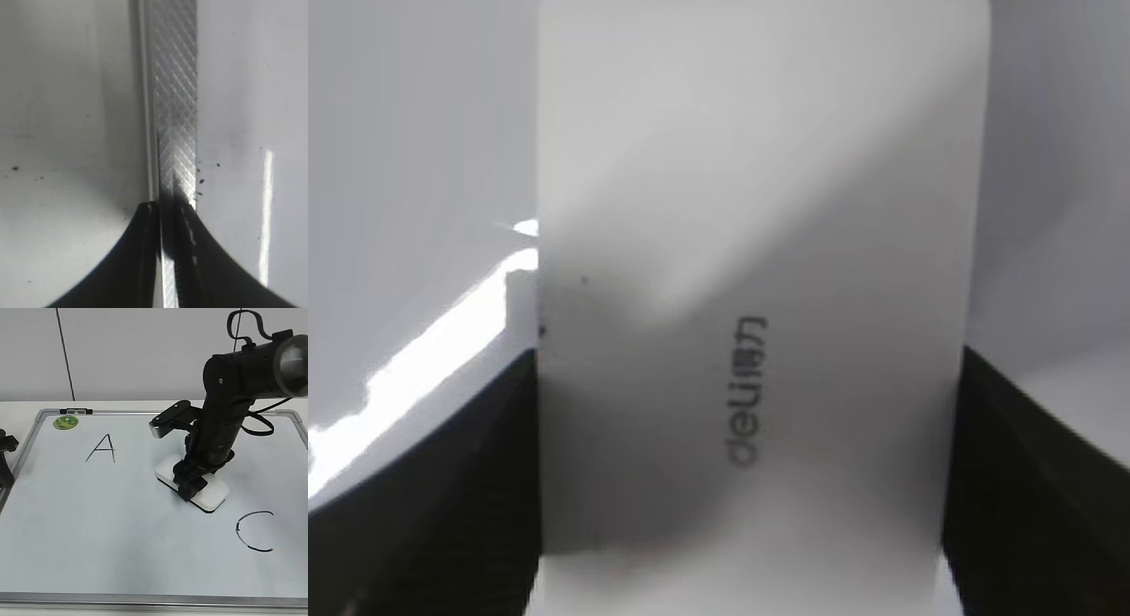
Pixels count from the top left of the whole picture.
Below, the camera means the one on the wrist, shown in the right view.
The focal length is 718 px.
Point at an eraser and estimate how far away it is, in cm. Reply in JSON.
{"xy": [753, 210], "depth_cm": 9.8}
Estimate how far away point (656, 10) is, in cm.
9.5
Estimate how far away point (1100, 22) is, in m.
0.130
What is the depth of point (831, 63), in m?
0.097
